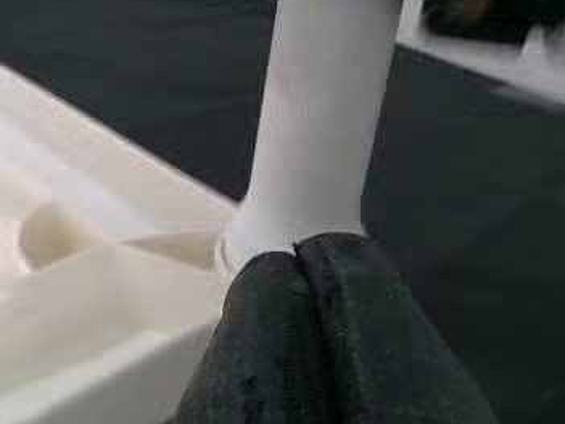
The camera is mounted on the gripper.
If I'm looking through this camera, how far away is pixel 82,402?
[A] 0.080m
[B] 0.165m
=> [B] 0.165m
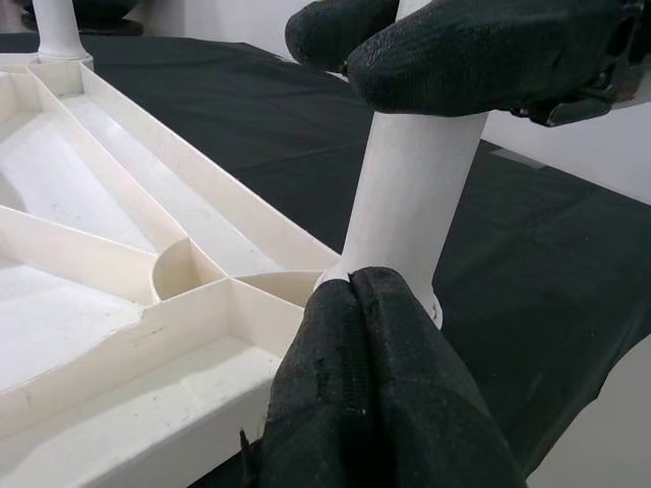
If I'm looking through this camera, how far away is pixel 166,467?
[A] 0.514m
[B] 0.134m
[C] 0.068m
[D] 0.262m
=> [B] 0.134m
